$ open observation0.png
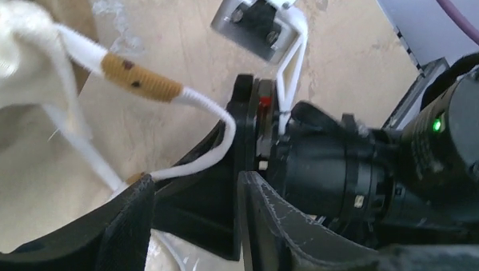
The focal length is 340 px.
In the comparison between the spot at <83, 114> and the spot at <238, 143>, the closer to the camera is the spot at <238, 143>.
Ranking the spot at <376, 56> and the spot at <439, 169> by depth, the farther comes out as the spot at <376, 56>.
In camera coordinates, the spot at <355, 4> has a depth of 46 cm.
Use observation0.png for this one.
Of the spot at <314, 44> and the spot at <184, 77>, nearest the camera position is the spot at <184, 77>.
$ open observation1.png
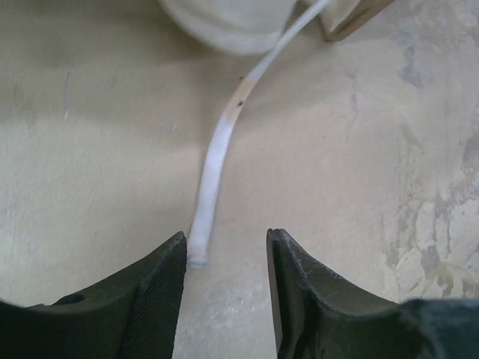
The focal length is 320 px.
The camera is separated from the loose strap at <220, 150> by 20 cm.
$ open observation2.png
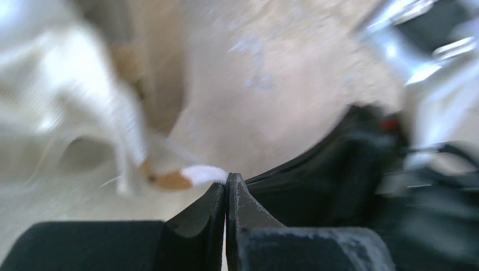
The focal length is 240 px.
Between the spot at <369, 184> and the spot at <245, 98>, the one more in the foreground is the spot at <369, 184>.
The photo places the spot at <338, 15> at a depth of 28 cm.
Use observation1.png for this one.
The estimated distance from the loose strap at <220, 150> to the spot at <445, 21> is 30 cm.
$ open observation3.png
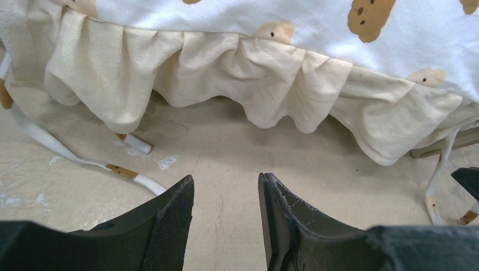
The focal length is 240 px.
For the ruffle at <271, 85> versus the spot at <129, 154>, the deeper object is the spot at <129, 154>.
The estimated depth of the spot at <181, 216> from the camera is 11 cm.
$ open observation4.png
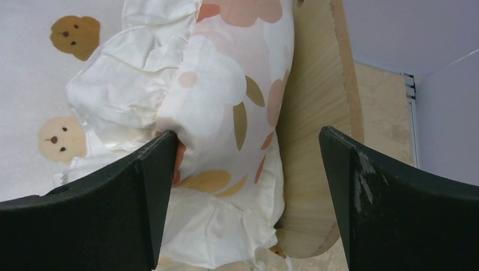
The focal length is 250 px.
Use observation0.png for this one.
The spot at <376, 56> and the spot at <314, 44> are 11 cm apart.
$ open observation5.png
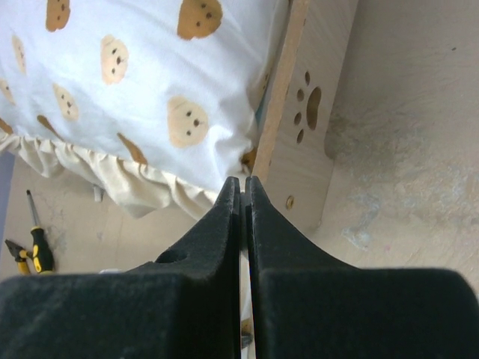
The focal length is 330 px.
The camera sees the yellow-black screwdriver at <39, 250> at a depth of 60 cm.
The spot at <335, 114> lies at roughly 37 cm from the camera.
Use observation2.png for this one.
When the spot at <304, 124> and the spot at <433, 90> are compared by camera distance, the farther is the spot at <304, 124>.
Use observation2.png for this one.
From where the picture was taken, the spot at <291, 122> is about 25 cm away.
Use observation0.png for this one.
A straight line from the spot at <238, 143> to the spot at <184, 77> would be 15 cm long.
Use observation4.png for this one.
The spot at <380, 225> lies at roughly 8 cm from the camera.
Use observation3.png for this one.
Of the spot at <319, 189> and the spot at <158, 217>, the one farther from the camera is the spot at <319, 189>.
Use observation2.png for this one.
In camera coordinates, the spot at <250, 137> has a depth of 23 cm.
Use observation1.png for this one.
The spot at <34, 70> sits 17 cm from the camera.
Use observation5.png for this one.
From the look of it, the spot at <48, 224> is 63 cm from the camera.
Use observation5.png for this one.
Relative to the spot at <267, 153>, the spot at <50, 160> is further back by 21 cm.
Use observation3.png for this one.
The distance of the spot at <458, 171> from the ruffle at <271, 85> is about 21 cm.
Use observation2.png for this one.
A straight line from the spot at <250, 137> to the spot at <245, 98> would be 4 cm long.
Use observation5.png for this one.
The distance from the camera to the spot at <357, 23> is 37 cm.
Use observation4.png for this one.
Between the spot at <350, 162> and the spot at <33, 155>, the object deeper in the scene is the spot at <33, 155>.
